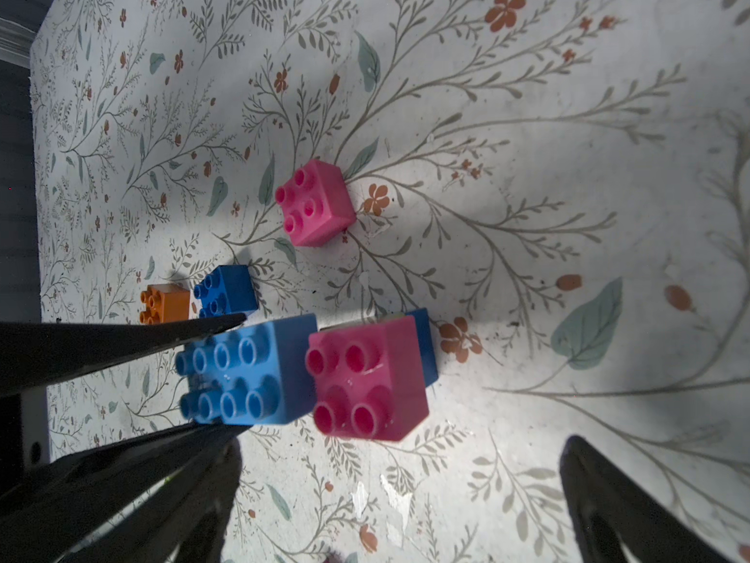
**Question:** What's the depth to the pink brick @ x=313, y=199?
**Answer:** around 0.16 m

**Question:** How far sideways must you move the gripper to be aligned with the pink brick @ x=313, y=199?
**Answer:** left 0.05 m

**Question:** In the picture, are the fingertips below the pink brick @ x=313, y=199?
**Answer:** yes

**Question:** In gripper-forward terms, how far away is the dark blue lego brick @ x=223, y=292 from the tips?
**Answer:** around 0.12 m

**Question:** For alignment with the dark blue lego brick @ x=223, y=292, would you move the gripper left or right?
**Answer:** left

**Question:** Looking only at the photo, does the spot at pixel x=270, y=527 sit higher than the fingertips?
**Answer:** no

